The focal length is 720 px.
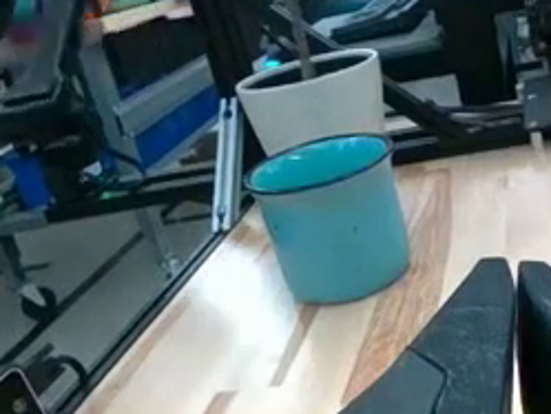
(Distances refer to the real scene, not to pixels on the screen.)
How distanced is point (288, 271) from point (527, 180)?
0.809ft

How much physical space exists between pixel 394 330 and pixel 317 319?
67 mm

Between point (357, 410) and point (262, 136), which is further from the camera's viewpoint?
point (262, 136)

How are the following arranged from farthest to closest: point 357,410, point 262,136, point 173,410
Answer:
1. point 262,136
2. point 173,410
3. point 357,410

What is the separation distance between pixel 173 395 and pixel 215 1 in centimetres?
41.9

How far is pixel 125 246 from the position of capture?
3227mm

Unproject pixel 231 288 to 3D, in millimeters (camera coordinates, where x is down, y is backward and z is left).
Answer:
(65, -611, 32)

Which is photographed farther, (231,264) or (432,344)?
(231,264)

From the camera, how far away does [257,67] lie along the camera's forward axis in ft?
2.56

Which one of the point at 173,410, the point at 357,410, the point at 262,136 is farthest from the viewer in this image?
the point at 262,136

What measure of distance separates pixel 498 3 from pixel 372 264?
0.66 m

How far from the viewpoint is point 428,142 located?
76.8 cm

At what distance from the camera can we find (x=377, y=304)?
51.3 cm

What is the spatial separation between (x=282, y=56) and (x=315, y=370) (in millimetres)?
416

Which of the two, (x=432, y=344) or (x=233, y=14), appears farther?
(x=233, y=14)

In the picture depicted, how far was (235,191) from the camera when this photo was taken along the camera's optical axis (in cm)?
76.1

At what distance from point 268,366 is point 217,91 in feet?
1.28

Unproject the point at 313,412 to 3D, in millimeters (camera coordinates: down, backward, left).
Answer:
(115, -414, -23)

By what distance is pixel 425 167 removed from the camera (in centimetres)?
74.9

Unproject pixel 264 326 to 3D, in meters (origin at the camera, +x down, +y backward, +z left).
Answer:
(0.085, -0.538, 0.005)

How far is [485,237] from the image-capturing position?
1.820 ft

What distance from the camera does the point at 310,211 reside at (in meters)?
0.50

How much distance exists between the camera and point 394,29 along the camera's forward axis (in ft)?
3.98
